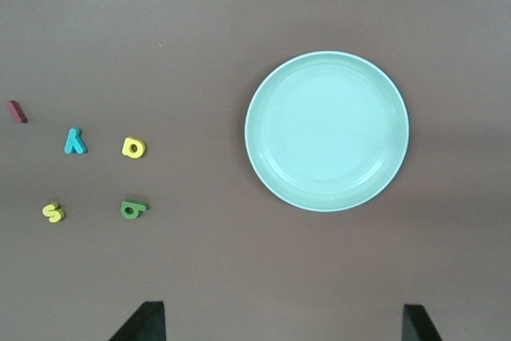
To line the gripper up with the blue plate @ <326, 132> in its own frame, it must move 6 centimetres up.
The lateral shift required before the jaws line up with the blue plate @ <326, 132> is 3 centimetres to the right.
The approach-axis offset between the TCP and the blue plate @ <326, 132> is 36 centimetres.
